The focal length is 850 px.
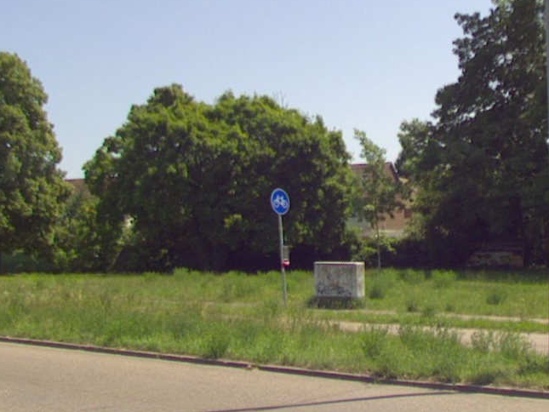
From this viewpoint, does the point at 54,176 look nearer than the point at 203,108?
No

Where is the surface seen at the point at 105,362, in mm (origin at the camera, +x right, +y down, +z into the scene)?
(-2455, 2237, 12581)

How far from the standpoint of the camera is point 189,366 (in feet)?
39.3

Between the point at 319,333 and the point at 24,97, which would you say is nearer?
the point at 319,333

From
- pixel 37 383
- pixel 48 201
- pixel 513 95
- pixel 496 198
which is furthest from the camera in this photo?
pixel 48 201

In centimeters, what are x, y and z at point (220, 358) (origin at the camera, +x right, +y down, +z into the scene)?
(-75, 207, 1189)

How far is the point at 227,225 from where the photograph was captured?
145ft

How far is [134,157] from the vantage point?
45.8 meters

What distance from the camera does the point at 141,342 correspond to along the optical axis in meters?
13.8

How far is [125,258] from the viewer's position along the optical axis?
198 ft

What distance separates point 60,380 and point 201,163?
108 ft

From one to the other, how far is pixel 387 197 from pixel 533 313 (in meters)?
24.1

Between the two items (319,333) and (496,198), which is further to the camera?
(496,198)

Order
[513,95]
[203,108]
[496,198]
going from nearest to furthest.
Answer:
[496,198], [513,95], [203,108]

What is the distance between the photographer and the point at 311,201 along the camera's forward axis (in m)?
45.7

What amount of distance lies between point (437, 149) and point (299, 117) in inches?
626

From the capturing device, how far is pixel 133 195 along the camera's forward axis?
4690 cm

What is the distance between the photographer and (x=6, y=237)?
55.7 meters

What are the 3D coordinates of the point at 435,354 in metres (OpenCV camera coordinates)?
(2.20, 1.97, 11.39)

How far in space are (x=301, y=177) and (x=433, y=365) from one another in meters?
35.8

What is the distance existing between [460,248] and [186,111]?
18.1 m

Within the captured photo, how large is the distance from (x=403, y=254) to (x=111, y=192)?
18.2 metres

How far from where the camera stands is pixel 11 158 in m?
55.7
